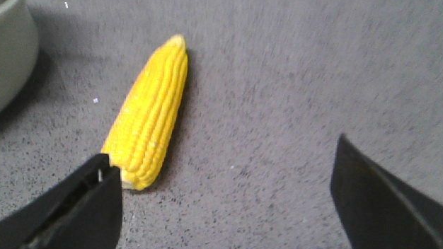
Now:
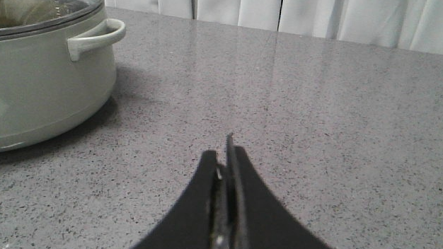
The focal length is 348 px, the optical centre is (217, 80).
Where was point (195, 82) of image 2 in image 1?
[140, 24]
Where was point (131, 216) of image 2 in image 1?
hidden
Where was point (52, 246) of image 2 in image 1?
out of view
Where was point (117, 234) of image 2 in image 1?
hidden
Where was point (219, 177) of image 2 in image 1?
on the gripper
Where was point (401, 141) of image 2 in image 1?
[371, 72]
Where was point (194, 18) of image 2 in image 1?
out of view
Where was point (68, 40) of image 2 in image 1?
out of view
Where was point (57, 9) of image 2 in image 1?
out of view
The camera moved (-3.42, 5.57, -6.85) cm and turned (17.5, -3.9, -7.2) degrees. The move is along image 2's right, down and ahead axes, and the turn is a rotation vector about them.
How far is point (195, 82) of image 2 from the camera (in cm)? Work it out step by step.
Match in image 1: (140, 24)
Lens distortion: small
Without the rotation = (140, 24) rotated by (-17.5, 3.9, 7.2) degrees = (166, 123)
Parallax in y = 123 - 82 = 41 px
Pixels from centre = 123 - 80 = 43 px
Depth = (focal length * move down - pixels from centre * move ahead) / parallax = (348 * 5.57 - 43 * (-6.85)) / 41 = (1938.36 - (-294.55)) / 41 = 2232.91 / 41 = 54.5 cm
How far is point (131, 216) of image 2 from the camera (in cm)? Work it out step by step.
Match in image 1: hidden, so can't triangulate
Estimated depth ~ 31.1 cm
